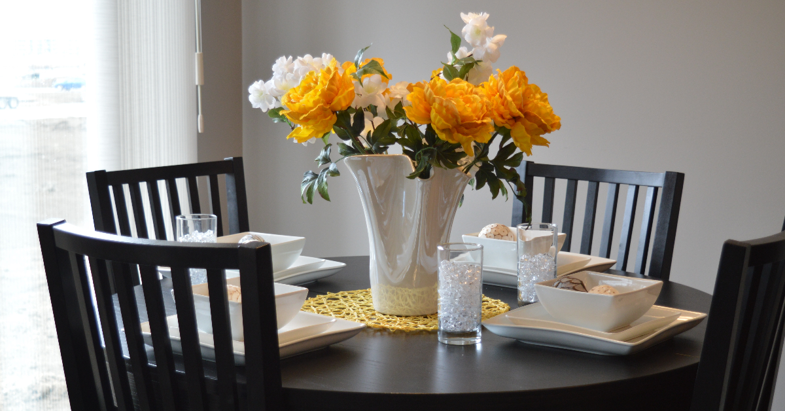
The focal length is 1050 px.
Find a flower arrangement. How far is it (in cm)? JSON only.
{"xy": [413, 112], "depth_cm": 160.0}
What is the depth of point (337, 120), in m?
1.67
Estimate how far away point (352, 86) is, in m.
1.64
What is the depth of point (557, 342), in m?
1.56
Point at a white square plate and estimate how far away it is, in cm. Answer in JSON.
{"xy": [585, 339], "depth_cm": 152.7}
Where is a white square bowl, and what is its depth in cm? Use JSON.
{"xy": [599, 302], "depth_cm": 153.2}
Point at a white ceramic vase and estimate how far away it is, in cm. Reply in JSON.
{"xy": [405, 228], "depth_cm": 172.5}
